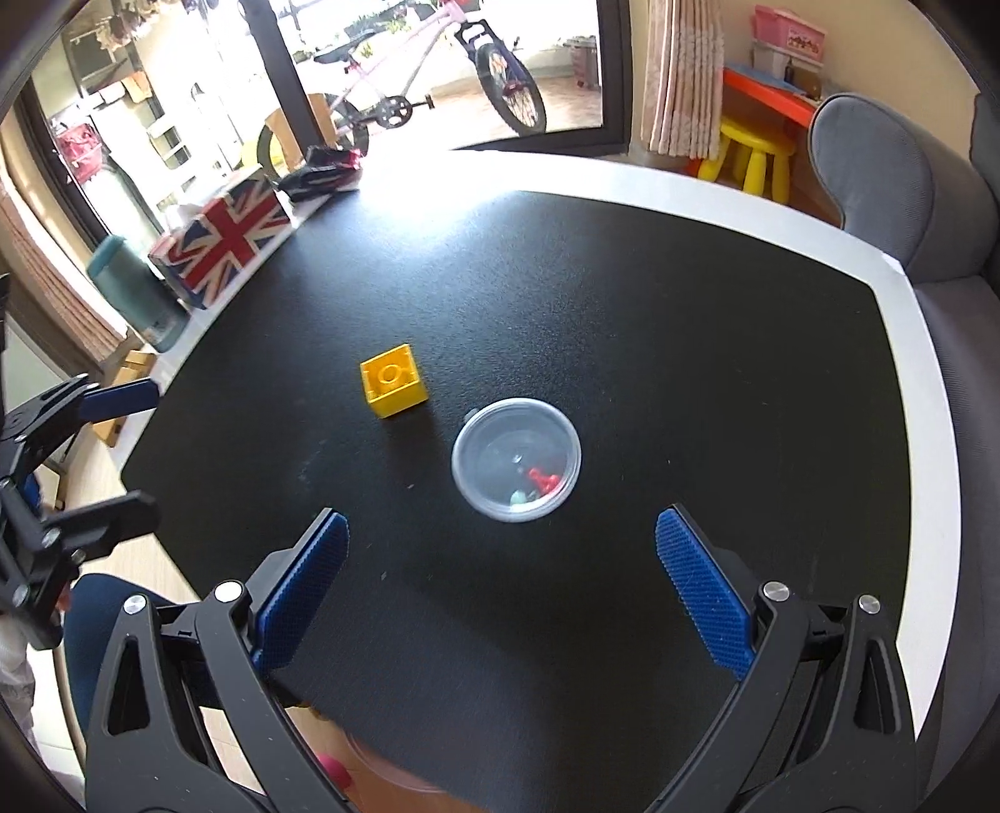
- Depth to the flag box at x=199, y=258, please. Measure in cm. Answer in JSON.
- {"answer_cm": 31.1}
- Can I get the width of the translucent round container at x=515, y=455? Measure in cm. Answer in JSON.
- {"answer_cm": 6.0}
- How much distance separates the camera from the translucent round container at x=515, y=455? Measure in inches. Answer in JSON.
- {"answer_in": 7.2}
